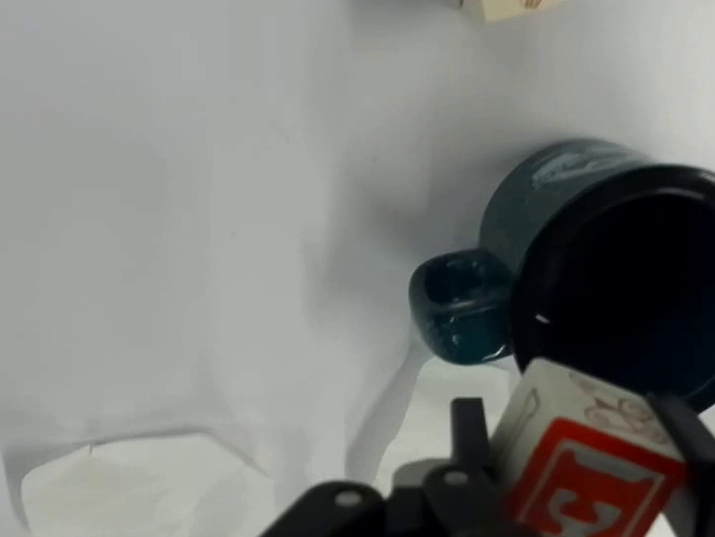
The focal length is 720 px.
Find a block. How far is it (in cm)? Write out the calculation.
Position in the image: (585, 454)
Edge pixels: (504, 412), (657, 516)
Apparent size = √((657 - 504)² + (516 - 412)²) = 185 px
Actual size ≈ 3.8 cm
Depth = focal length × actual size / apparent size = 720 × 3.8 / 185 = 14.8 cm
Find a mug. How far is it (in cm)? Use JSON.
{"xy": [619, 277], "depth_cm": 30.8}
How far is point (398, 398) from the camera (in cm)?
36.6
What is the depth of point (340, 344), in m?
0.352
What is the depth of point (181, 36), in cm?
28.7
